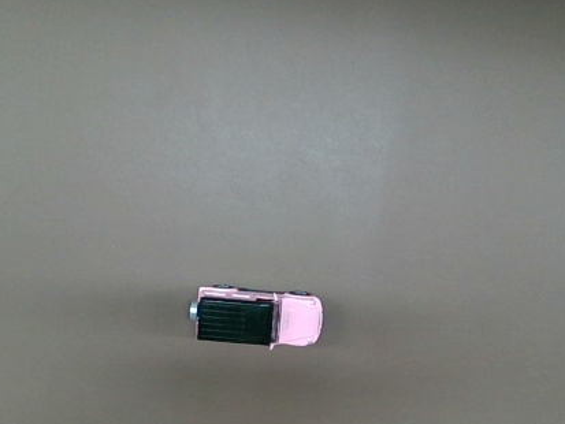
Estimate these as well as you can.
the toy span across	5.1 centimeters
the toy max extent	13.1 centimeters
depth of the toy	50.3 centimeters
